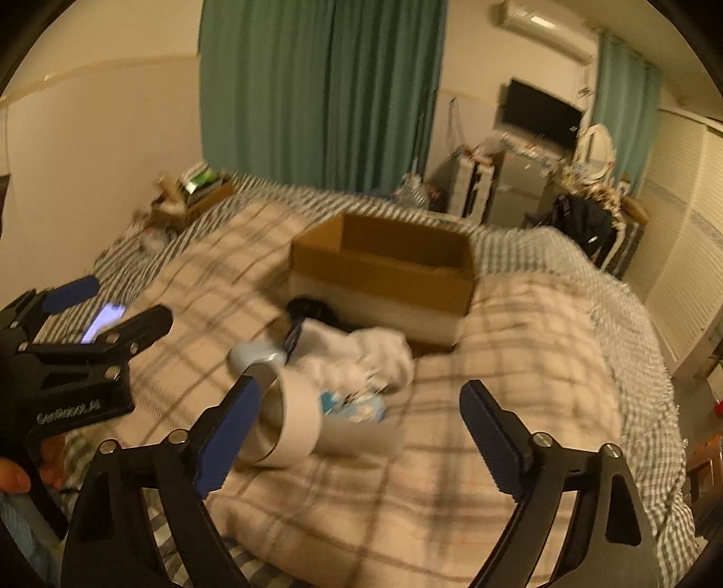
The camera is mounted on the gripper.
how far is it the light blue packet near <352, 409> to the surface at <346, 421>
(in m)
About 0.034 metres.

